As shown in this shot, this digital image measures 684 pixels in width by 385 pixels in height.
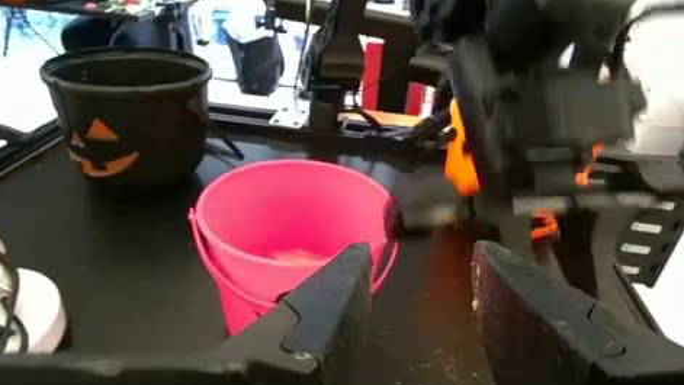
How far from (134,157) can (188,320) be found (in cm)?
20.8

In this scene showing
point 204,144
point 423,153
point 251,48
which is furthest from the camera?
point 251,48

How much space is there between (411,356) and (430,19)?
264 millimetres

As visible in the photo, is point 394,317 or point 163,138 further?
point 163,138

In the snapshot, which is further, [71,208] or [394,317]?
[71,208]

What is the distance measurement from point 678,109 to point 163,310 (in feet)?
11.552

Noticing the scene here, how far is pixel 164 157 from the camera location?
53.4cm

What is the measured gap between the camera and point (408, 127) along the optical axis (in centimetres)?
78.0

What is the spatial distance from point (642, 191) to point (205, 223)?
0.908 feet

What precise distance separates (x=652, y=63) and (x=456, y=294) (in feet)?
10.527

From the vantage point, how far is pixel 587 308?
0.231 ft

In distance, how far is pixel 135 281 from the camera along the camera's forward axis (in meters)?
0.438

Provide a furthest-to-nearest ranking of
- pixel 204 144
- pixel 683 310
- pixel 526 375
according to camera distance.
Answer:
pixel 683 310, pixel 204 144, pixel 526 375

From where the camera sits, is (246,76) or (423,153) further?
(246,76)

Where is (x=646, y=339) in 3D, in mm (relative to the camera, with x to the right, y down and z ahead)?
(41, 20, 61)

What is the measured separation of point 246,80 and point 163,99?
2.863 m

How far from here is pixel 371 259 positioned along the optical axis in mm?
100

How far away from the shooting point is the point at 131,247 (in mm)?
479

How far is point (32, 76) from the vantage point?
10.832 ft

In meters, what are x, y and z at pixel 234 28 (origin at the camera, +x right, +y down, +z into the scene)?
(-0.756, -1.160, 3.328)

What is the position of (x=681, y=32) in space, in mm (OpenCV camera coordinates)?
(2106, -990, 2770)

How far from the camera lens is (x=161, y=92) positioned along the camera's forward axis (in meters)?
0.489

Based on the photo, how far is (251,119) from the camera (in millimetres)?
756
